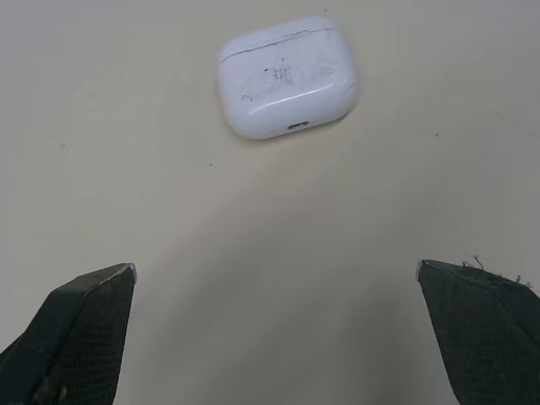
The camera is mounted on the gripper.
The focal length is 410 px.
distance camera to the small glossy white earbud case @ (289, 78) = 0.143 metres
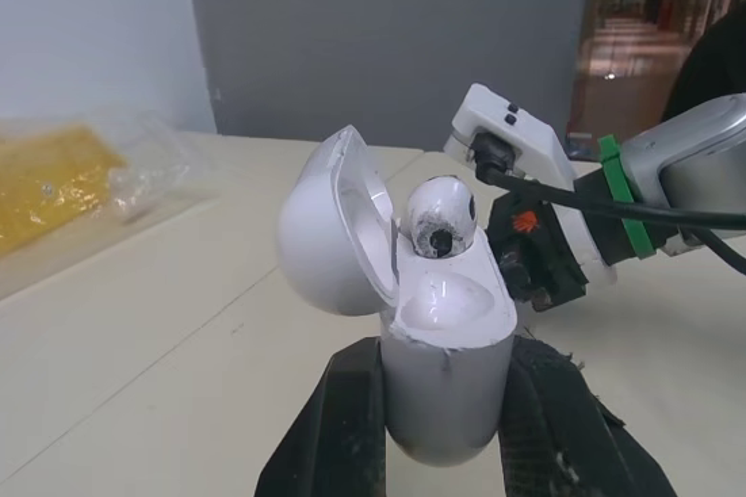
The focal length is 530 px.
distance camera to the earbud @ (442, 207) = 0.086 metres
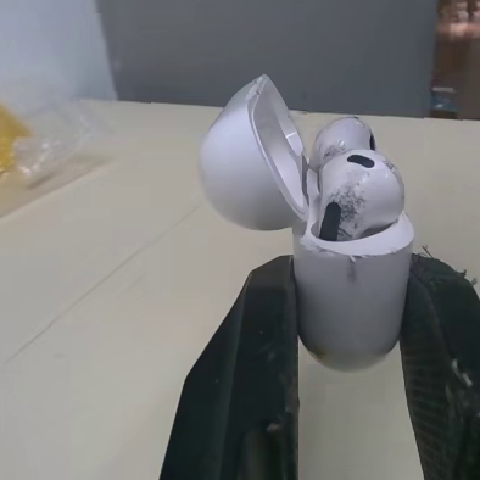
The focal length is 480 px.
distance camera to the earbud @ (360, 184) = 0.073 metres
